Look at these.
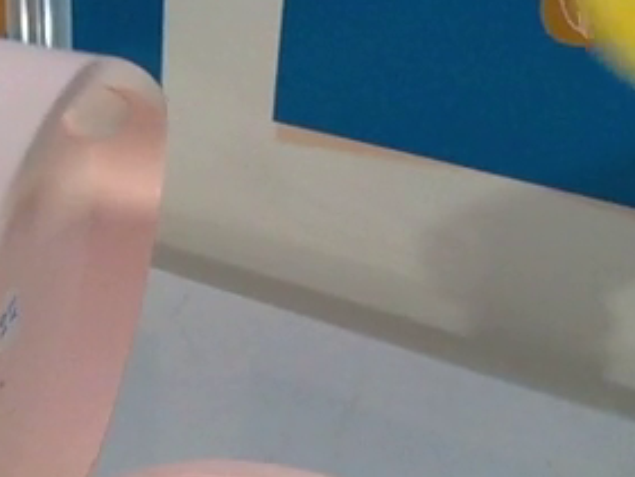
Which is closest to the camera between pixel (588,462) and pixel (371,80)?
Pixel (588,462)
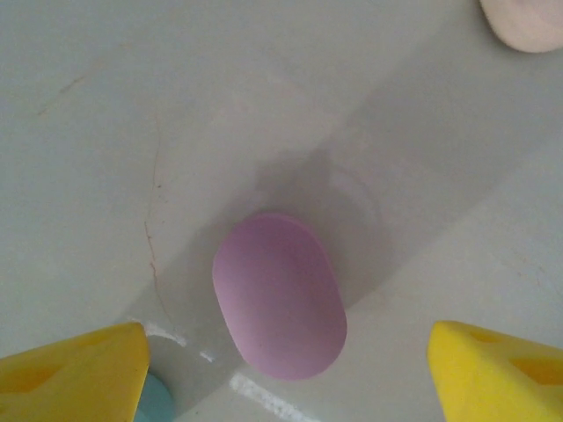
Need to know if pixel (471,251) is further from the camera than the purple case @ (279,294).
Yes
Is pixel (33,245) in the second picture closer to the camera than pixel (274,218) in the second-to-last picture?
Yes
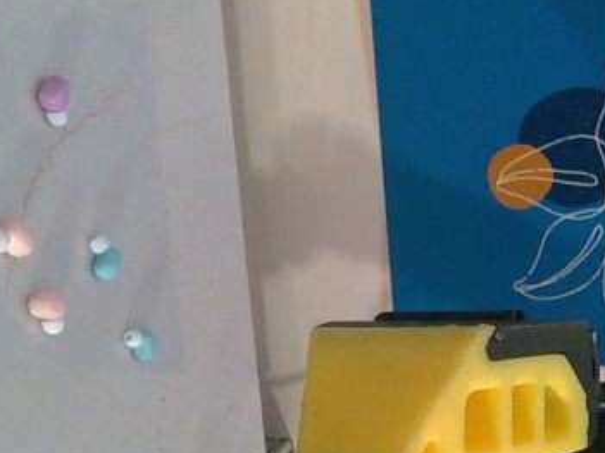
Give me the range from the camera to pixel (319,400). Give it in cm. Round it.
Around 11 centimeters
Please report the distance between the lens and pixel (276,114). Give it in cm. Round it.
Around 73 centimeters
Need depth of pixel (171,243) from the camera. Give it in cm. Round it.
Around 52 centimeters
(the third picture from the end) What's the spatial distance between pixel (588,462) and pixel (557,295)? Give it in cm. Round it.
Around 16 centimeters
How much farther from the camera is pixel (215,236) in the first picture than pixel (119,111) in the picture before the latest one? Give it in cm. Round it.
69 centimeters
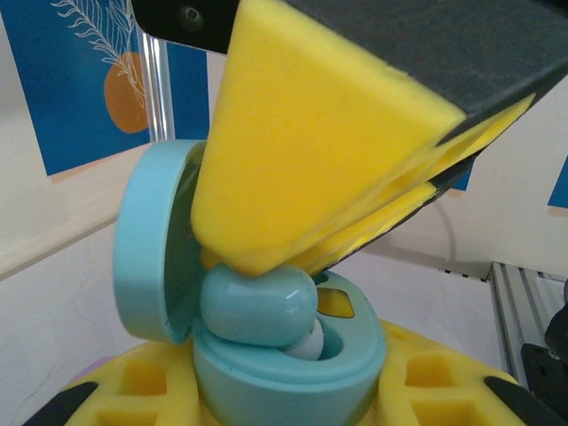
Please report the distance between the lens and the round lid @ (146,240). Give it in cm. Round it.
Around 6 centimeters
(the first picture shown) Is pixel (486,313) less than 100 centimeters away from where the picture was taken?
Yes
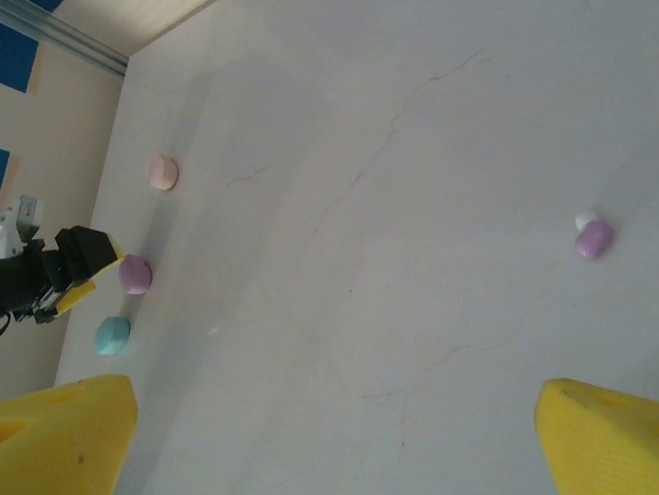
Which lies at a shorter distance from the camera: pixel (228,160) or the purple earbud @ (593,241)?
The purple earbud @ (593,241)
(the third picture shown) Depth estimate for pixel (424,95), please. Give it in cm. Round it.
Around 68 centimeters
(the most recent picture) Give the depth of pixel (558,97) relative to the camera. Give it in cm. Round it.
Around 27 centimeters
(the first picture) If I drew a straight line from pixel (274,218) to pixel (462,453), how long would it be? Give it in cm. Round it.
Around 30 centimeters
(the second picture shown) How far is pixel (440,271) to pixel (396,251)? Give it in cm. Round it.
Around 2 centimeters
